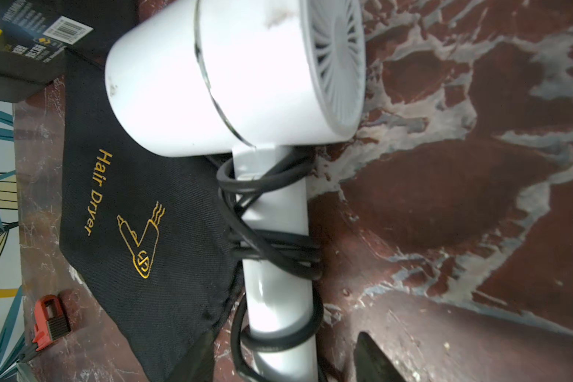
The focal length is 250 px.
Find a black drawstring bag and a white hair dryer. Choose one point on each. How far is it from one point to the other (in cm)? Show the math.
Black drawstring bag: pixel (144, 244), depth ≈ 22.6 cm
White hair dryer: pixel (237, 73), depth ≈ 8.2 cm
Offset across the image ≈ 13.3 cm
Depth offset = 22.6 - 8.2 = 14.4 cm
Total distance = sqrt(offset across the image^2 + depth offset^2) = sqrt(13.3^2 + 14.4^2) = 19.6 cm
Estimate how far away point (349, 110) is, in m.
0.097
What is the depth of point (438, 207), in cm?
11.0
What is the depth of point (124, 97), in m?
0.117
